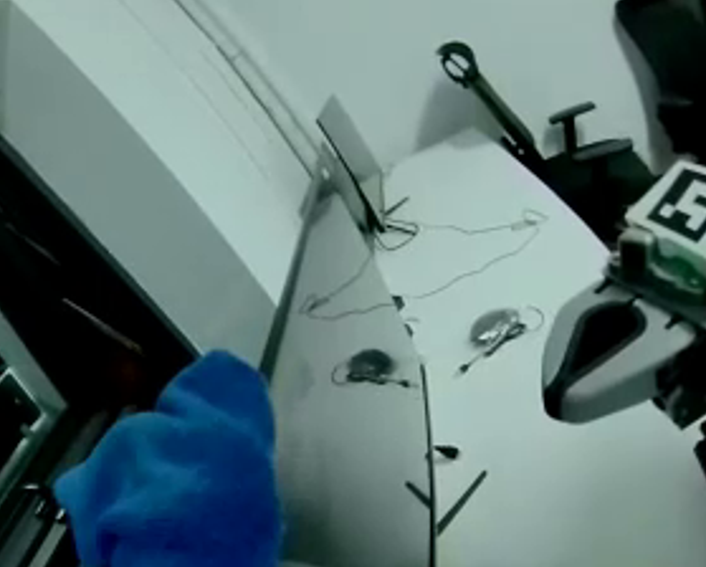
I want to know how far the cloth located at (183, 548) is from pixel (423, 211). (Unit: inches) Number only. -> 57.0
am i right that pixel (423, 211) is further from camera than the cloth located at (183, 548)
Reply YES or NO. -> YES
From the camera's viewpoint, is pixel (335, 130) closer in than pixel (148, 449)? Reply YES or NO. -> NO
Estimate how far pixel (393, 282) lies from pixel (411, 188) in the physical scene. (Unit: inches) Number only. -> 26.8
Do you think pixel (396, 259) or pixel (520, 451) is closer to the camera? -> pixel (520, 451)
Checking: how far is pixel (411, 188) from my camera right now (inches)? Number only. -> 66.7
Depth to pixel (393, 282), please. (Unit: inches) Number only. -> 45.0
